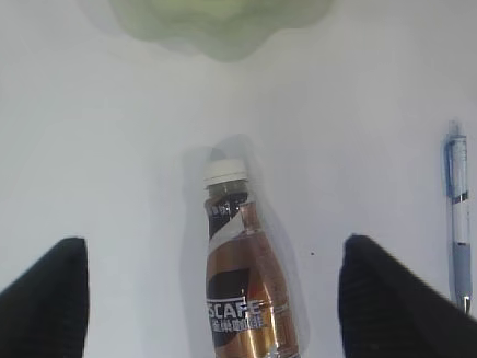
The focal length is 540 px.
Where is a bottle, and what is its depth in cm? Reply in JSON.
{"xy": [247, 316], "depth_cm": 35.8}
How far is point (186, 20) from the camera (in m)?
0.44
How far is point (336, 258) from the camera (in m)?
0.42
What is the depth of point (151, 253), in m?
0.42
